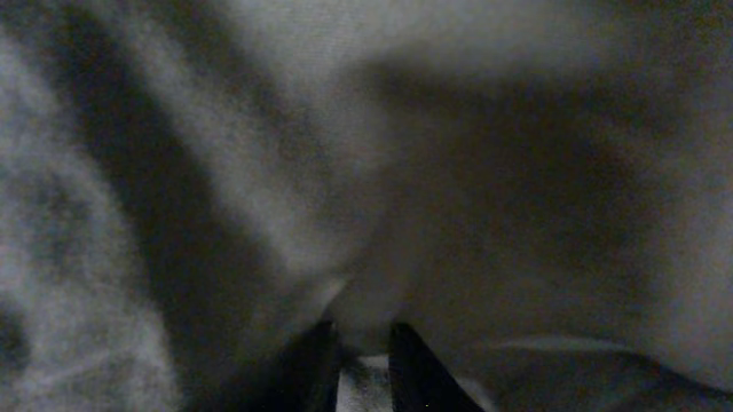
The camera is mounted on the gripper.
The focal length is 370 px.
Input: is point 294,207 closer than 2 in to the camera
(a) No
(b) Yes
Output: a
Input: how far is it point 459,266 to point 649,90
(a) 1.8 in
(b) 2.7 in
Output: b
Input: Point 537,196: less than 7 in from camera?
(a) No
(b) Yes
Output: b
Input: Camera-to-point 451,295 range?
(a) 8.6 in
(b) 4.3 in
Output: b
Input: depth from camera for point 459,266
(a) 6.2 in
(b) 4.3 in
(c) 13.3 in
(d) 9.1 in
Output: b
